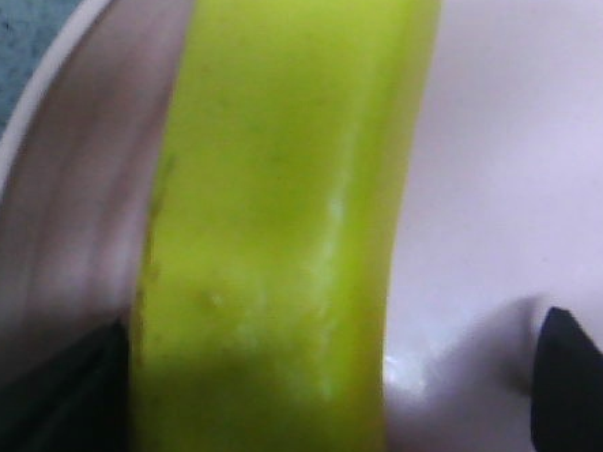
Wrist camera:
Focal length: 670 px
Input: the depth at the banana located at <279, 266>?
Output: 9.1 cm
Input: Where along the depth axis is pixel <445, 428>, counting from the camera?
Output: 13.2 cm
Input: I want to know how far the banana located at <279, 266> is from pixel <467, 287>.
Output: 5.9 cm
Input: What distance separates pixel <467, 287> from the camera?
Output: 13.5 cm
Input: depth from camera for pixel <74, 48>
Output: 10.9 cm
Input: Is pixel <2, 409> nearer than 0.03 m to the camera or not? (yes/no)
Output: no
